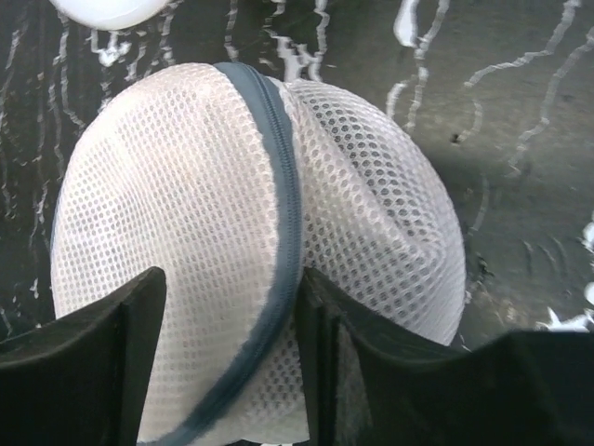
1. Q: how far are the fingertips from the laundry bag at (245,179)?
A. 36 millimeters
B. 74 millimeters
A.
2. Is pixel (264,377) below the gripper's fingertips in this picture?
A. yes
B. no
A.
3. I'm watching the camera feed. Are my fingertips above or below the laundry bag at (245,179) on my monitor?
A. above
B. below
B.
